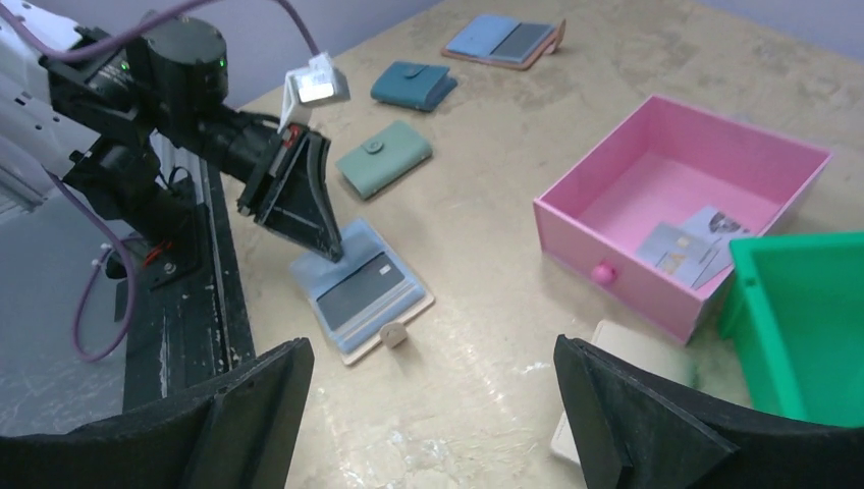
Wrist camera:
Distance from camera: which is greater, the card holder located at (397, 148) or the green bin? the card holder
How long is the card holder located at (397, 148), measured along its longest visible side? 108 millimetres
